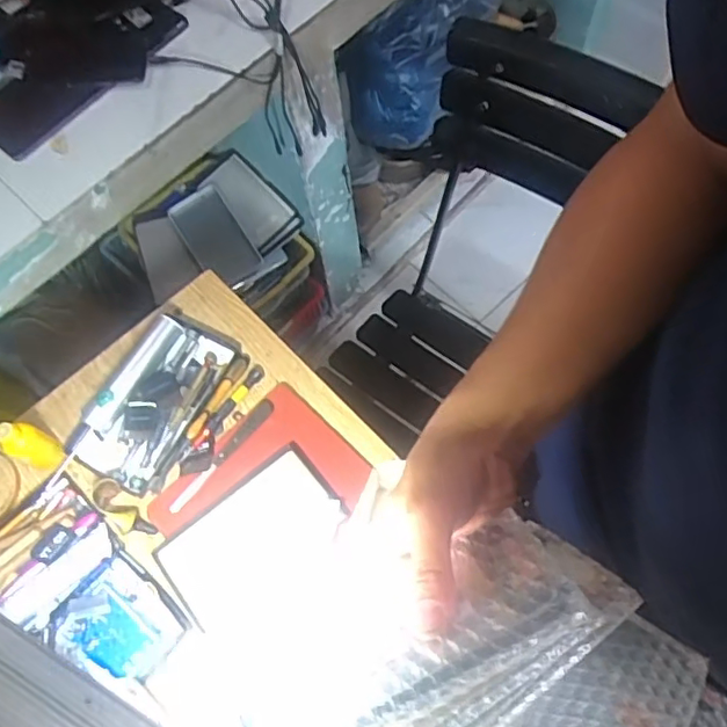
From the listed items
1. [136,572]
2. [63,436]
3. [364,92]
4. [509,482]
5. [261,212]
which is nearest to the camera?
[509,482]

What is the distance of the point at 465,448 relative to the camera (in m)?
0.389

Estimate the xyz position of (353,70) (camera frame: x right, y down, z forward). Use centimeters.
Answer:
(-1.9, -53.9, 117.9)

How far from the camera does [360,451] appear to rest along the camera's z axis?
26.99 inches

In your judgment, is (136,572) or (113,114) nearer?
(136,572)

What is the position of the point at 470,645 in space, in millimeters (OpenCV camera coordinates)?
(53, 138, 321)

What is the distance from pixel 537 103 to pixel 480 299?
79.6 centimetres

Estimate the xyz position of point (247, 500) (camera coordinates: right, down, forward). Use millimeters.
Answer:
(-117, 139, 660)

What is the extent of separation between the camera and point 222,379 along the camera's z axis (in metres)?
0.709

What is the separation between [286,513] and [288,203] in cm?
65.4

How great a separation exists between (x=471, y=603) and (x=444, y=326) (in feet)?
2.329

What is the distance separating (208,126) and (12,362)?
62.9 centimetres

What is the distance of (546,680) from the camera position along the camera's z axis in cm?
31.5

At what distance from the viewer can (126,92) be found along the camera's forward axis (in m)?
0.721

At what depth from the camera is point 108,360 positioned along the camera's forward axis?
2.411ft

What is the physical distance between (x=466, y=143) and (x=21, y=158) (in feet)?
1.729

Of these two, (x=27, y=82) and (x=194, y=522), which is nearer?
(x=194, y=522)

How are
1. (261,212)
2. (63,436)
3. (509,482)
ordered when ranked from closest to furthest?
(509,482) < (63,436) < (261,212)

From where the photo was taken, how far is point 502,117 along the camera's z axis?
767mm

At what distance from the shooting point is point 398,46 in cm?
118.5

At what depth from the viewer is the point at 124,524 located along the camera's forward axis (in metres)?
0.642

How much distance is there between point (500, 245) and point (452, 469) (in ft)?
4.131
